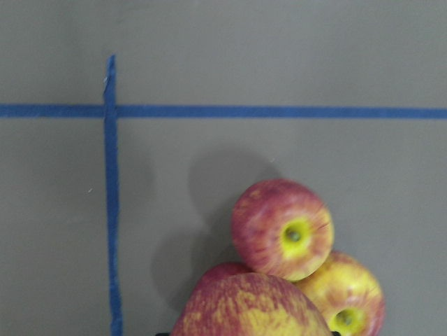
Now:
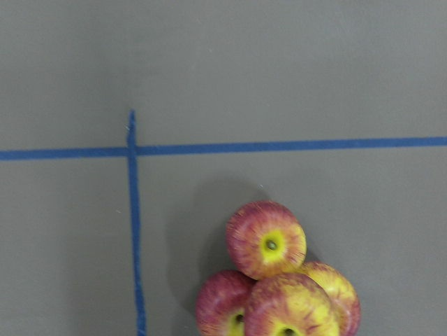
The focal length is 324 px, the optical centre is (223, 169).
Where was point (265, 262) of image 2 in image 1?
[285, 257]
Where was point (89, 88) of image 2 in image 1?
[49, 21]
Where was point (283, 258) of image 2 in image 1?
[307, 252]
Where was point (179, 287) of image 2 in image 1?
[169, 283]
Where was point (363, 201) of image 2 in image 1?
[387, 182]
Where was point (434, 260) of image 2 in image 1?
out of view
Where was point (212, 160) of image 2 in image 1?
[214, 127]
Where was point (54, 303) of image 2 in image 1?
[4, 305]
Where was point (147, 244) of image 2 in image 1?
[129, 231]
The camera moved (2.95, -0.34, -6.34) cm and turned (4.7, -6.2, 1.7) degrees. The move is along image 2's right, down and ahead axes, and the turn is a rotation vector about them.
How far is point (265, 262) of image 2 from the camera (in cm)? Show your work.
Match in image 1: (285, 257)
Lens distortion: small
Without the rotation = (285, 257) rotated by (-4.7, 6.2, -1.7) degrees = (328, 287)
Shift in x = 328 - 265 = 63 px
Pixels from centre = 328 - 223 = 105 px
Depth = (focal length · move right - pixels from centre · move ahead) / shift = (324 · 2.95 - 105 · (-6.34)) / 63 = (955.8 - (-665.7)) / 63 = 1621.5 / 63 = 25.7 cm
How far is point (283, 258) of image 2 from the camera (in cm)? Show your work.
Match in image 1: (307, 252)
Lens distortion: small
Without the rotation = (307, 252) rotated by (-4.7, 6.2, -1.7) degrees = (351, 281)
Shift in x = 351 - 283 = 68 px
Pixels from centre = 351 - 223 = 128 px
Depth = (focal length · move right - pixels from centre · move ahead) / shift = (324 · 2.95 - 128 · (-6.34)) / 68 = (955.8 - (-811.52)) / 68 = 1767.32 / 68 = 26.0 cm
